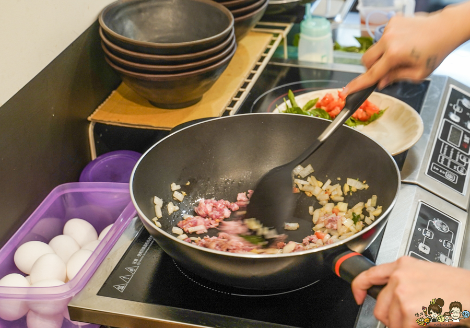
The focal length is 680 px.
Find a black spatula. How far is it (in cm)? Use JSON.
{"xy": [280, 177], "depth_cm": 83.2}
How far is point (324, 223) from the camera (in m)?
0.822
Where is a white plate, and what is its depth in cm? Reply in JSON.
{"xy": [386, 125], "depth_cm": 97.6}
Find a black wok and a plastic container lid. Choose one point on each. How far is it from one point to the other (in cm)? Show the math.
Black wok: at (241, 171), depth: about 89.8 cm
Plastic container lid: at (110, 167), depth: about 96.3 cm
Offset in the image plane: about 18.3 cm
Depth offset = 96.3 - 89.8 = 6.5 cm
Distance = sqrt(offset in the image plane^2 + depth offset^2) = sqrt(18.3^2 + 6.5^2) = 19.4 cm
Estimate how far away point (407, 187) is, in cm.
87.4
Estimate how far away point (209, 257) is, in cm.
69.0
